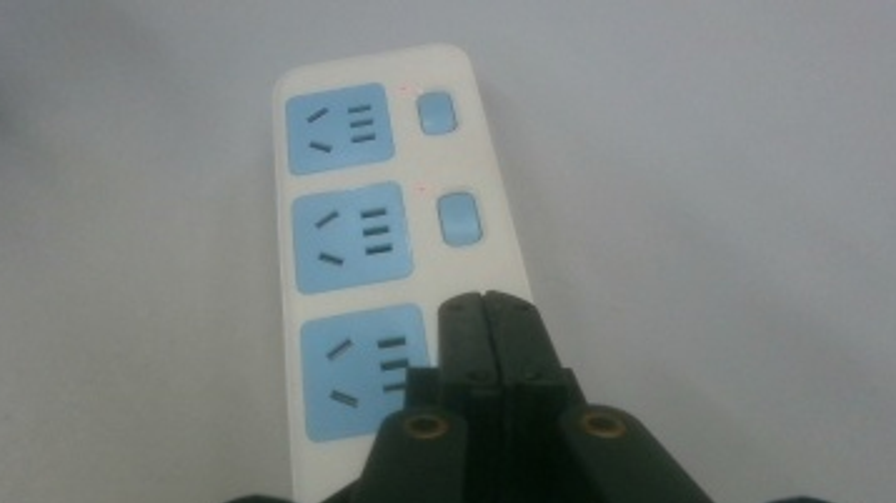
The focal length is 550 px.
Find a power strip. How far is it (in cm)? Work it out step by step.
Location: (394, 206)
Endpoints: (284, 280), (524, 268)
Span in the image = sqrt((524 - 284)^2 + (280 - 268)^2) = 240 px
True span: about 7.0 cm
Depth = focal length * true span / span in the image = 550 * 7.0 / 240 = 16.0 cm
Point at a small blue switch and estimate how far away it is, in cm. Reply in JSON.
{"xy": [459, 216], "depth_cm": 16.3}
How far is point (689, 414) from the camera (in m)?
0.166
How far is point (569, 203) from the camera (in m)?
0.197
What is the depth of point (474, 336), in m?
0.096
